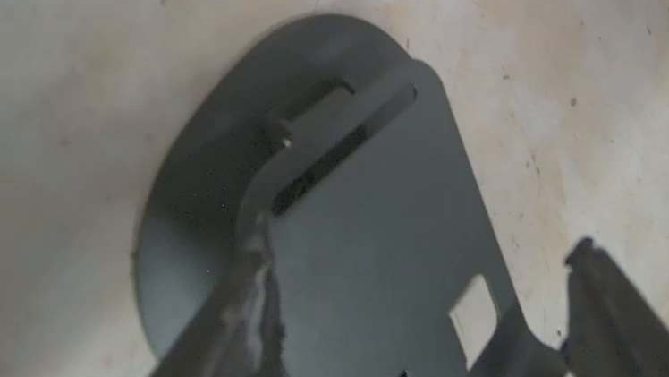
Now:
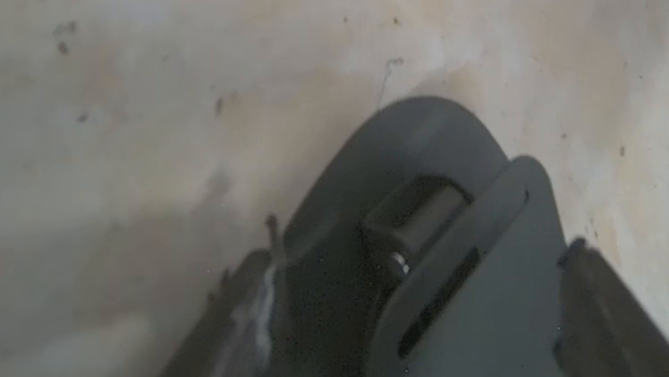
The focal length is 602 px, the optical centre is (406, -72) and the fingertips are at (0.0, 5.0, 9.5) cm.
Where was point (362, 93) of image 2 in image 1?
[295, 6]
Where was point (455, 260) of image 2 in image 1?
[339, 135]
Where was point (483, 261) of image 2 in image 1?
[369, 142]
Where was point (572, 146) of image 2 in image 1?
[515, 88]
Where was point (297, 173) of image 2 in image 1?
[226, 58]
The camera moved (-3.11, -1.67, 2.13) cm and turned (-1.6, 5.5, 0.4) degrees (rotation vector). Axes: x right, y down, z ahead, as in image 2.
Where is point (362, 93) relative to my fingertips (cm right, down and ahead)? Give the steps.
Same point in image 1: (295, 6)
Lens distortion: small
With the camera's turn undone = (295, 6) rotated by (1.6, -5.5, -0.4) degrees = (235, -8)
Parallax in x = 235 - 362 = -127 px
Pixels from centre = 235 - 406 = -171 px
Depth = (focal length × move right - pixels from centre × move ahead) / parallax = (602 × (-3.11) - (-171) × 2.13) / (-127) = (-1872.22 - (-364.23)) / (-127) = -1507.99 / (-127) = 11.9 cm
Right of the camera ≈ -0.9 cm
Down from the camera ≈ 3.0 cm
Offset = (right, down, depth) - fingertips = (-0.9, 3.0, 11.9) - (0.0, 5.0, 9.5) = (-0.9, -2.0, 2.4) cm
Between the fingers? no
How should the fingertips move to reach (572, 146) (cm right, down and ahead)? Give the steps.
Same point in image 1: (515, 88)
Lens distortion: small
With the camera's turn undone = (515, 88) rotated by (1.6, -5.5, -0.4) degrees = (457, 68)
Parallax in x = 457 - 572 = -115 px
Pixels from centre = 457 - 406 = 51 px
Depth = (focal length × move right - pixels from centre × move ahead) / parallax = (602 × (-3.11) - 51 × 2.13) / (-115) = (-1872.22 - 108.63) / (-115) = -1980.85 / (-115) = 17.2 cm
Right of the camera ≈ 4.7 cm
Down from the camera ≈ 5.8 cm
Offset = (right, down, depth) - fingertips = (4.7, 5.8, 17.2) - (0.0, 5.0, 9.5) = (4.7, 0.8, 7.7) cm
Between the fingers? no
